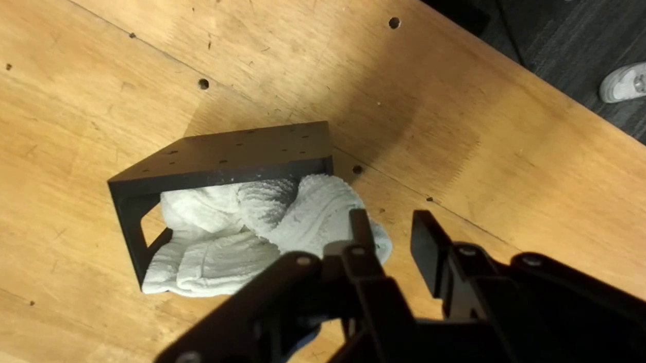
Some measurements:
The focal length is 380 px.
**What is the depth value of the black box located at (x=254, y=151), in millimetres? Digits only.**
253

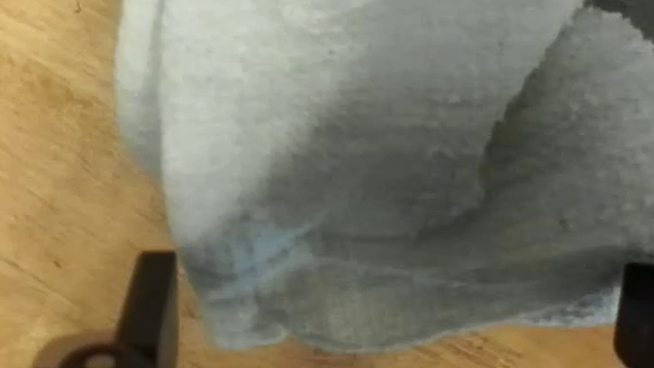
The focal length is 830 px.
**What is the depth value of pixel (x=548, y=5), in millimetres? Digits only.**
152

